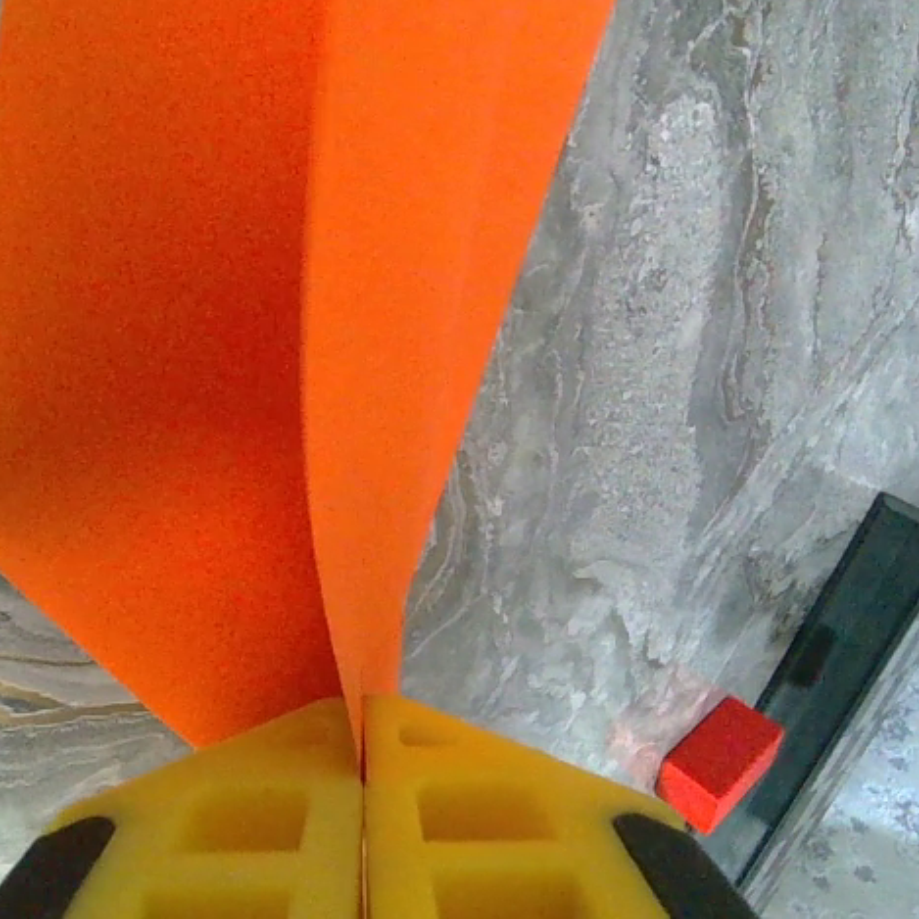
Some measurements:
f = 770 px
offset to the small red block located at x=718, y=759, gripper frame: 17.5 centimetres to the right, 22.2 centimetres down, 20.1 centimetres forward
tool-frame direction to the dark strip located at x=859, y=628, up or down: down
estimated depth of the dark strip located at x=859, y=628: 42.3 centimetres
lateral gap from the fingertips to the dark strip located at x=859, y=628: 27.9 centimetres to the right
